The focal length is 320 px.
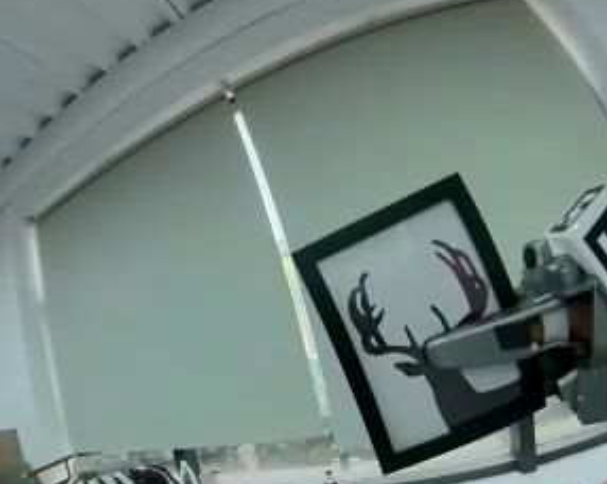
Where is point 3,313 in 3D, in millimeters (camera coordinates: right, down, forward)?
(-2095, 380, 1584)

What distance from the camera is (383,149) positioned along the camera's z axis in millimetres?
1541

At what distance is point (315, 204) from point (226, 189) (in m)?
0.46

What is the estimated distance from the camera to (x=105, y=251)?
1713 mm

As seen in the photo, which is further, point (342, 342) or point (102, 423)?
point (102, 423)

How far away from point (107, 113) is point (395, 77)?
1.55 meters

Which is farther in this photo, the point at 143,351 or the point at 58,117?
the point at 58,117

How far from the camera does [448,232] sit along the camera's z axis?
251mm

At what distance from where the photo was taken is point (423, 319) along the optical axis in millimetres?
240

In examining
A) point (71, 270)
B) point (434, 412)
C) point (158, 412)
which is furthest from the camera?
point (71, 270)

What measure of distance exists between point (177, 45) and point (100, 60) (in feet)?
1.47

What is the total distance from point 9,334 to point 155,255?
4.285 ft

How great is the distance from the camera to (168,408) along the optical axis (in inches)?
55.23

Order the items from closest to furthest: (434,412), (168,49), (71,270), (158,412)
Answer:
(434,412), (158,412), (168,49), (71,270)

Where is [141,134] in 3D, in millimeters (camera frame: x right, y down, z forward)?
(-904, -683, 1766)

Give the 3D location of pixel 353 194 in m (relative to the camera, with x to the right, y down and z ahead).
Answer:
(0.221, -0.212, 1.511)

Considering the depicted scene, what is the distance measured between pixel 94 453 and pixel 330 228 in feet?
6.38

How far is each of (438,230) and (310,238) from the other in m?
1.24

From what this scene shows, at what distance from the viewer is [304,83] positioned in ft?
5.57

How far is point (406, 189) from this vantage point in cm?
147.8

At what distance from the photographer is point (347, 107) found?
162.3 centimetres

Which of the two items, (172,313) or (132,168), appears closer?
(172,313)

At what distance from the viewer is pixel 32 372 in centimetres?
144.9
